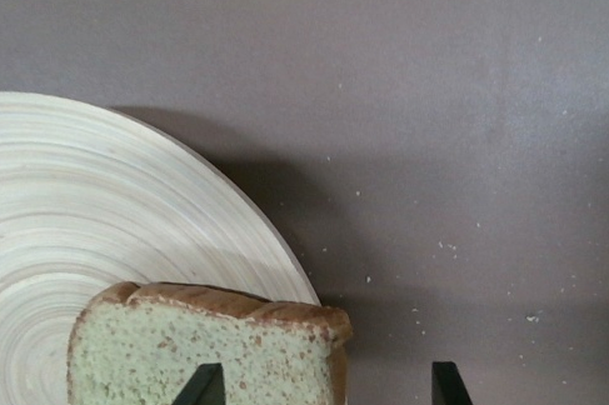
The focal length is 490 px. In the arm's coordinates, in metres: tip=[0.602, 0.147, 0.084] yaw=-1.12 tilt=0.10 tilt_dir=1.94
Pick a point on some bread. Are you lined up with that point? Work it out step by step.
Bread: at (140, 340)
Spot straight below the gripper: (336, 355)
Gap right in the picture ≈ -0.086 m
Gap up in the picture ≈ -0.002 m
Picture right, in the arm's axes = (cos(yaw), sin(yaw)) = (cos(-1.12), sin(-1.12)) = (0.436, -0.900)
Picture up, in the arm's axes = (-sin(yaw), cos(yaw)) = (0.900, 0.436)
Move = gap right × picture right + gap up × picture up = -0.086 × (0.436, -0.900) + (-0.002) × (0.900, 0.436) = (-0.039, 0.077) m
Goal = tip + move = (0.602, 0.147) + (-0.039, 0.077) = (0.563, 0.224) m
Distance to move = √((-0.039)² + 0.077²) = 0.086 m
Lined up (within 0.02 m)? 0.086 ≥ 0.02, so no
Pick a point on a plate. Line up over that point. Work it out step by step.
Plate: at (79, 200)
Spot straight below the gripper: (336, 355)
Gap right in the picture ≈ -0.125 m
Gap up in the picture ≈ 0.057 m
Picture right, in the arm's axes = (cos(yaw), sin(yaw)) = (cos(-1.12), sin(-1.12)) = (0.436, -0.900)
Picture up, in the arm's axes = (-sin(yaw), cos(yaw)) = (0.900, 0.436)
Move = gap right × picture right + gap up × picture up = -0.125 × (0.436, -0.900) + 0.057 × (0.900, 0.436) = (-0.003, 0.137) m
Goal = tip + move = (0.602, 0.147) + (-0.003, 0.137) = (0.599, 0.284) m
Distance to move = √((-0.003)² + 0.137²) = 0.137 m
Lined up before the move (within 0.02 m)? 0.137 ≥ 0.02, so no
